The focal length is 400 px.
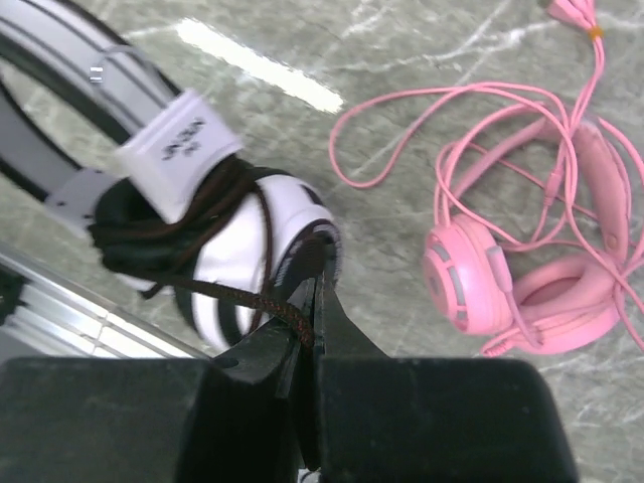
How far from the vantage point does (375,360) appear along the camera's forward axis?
0.03 meters

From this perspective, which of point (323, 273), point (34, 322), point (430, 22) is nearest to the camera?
point (323, 273)

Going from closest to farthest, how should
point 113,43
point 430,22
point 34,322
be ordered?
point 113,43
point 430,22
point 34,322

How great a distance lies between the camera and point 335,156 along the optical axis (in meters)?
0.40

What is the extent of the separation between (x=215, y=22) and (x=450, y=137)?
254 millimetres

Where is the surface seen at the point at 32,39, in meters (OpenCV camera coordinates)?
(-0.102, -0.069, 0.135)

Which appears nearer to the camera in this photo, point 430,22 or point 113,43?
point 113,43

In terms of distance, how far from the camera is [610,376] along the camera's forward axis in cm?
40.6

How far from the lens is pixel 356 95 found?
382 millimetres

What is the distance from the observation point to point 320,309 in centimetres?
11.1

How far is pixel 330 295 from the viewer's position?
0.12 m

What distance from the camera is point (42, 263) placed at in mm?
451

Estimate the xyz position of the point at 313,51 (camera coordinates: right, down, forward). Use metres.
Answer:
(-0.015, -0.180, 0.379)

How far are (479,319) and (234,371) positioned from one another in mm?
281

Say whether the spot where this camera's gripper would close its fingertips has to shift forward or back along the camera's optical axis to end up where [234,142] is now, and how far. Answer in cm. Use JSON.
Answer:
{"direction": "forward", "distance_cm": 2.6}

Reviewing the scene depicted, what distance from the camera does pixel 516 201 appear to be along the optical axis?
0.39 metres

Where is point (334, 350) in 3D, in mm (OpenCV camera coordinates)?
(1, 23, 82)

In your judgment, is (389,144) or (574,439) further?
(574,439)

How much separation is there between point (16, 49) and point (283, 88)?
0.27 metres

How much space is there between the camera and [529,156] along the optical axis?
0.38 metres

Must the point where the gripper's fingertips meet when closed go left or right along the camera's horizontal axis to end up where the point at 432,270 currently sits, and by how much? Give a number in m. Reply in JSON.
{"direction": "right", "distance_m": 0.094}

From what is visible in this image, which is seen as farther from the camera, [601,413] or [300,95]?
[601,413]

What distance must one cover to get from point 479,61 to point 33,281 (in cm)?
53.7

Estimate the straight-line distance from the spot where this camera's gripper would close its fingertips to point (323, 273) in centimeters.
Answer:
9.0

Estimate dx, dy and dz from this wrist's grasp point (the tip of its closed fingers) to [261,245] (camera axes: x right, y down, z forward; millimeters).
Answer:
(-27, -16, 37)

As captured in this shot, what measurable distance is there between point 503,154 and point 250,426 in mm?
360

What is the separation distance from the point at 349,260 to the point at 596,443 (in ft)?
1.09
